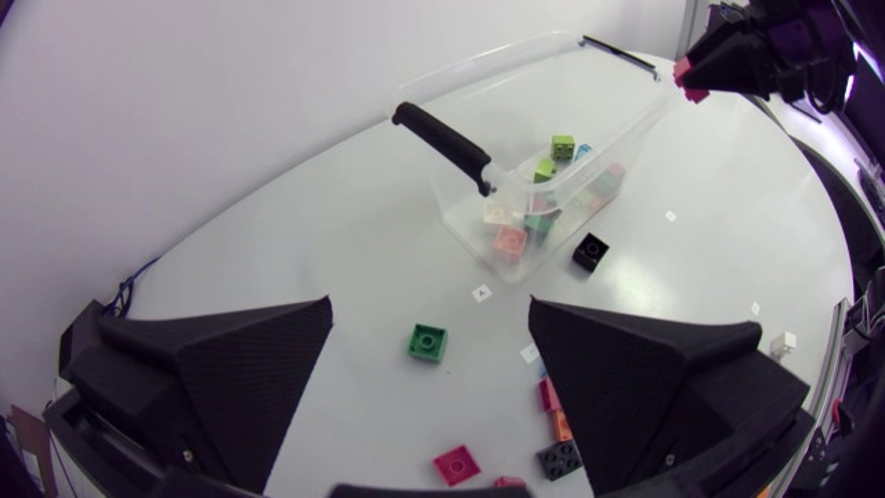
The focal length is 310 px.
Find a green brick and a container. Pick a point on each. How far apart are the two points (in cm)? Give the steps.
Green brick: pixel (427, 342), depth: about 29.5 cm
Container: pixel (526, 58), depth: about 32.9 cm
Offset across the image: about 33.9 cm
Depth offset = 32.9 - 29.5 = 3.4 cm
Distance = sqrt(offset across the image^2 + depth offset^2) = sqrt(33.9^2 + 3.4^2) = 34.1 cm
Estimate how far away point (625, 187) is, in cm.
38.7
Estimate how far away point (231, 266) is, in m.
0.41
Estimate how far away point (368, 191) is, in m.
0.45
